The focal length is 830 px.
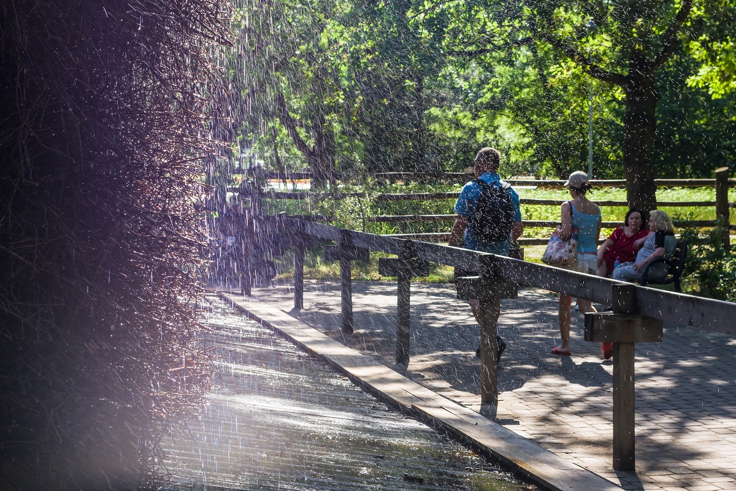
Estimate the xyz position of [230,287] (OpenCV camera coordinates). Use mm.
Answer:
(-2180, 668, 13258)

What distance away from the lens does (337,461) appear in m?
4.47

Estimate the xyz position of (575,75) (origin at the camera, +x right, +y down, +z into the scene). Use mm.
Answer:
(4531, -3712, 18250)

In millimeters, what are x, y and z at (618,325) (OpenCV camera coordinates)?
(1404, 448, 4672)

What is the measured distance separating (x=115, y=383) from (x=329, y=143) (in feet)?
79.7

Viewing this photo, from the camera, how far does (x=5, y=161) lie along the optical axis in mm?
2902

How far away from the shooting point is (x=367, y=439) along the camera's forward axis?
5027 mm

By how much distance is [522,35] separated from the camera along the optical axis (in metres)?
20.4

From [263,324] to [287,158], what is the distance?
2530 cm

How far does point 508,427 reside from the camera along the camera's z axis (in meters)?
5.74

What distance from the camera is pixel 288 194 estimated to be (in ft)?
69.6

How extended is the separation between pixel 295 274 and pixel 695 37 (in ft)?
32.1

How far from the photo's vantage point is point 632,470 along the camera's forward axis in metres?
4.75

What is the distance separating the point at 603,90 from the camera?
19.0 metres

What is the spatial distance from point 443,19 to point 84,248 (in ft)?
74.7

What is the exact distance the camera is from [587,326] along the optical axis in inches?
188

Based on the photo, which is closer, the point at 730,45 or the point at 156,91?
the point at 156,91

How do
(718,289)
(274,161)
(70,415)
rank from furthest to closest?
(274,161) > (718,289) > (70,415)

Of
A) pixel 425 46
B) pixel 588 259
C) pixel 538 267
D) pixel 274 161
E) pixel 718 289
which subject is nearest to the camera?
pixel 538 267

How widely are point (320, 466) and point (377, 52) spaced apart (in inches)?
858

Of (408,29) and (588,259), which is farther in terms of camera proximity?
(408,29)

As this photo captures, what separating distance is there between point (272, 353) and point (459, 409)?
2210 millimetres

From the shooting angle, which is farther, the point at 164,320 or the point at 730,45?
the point at 730,45
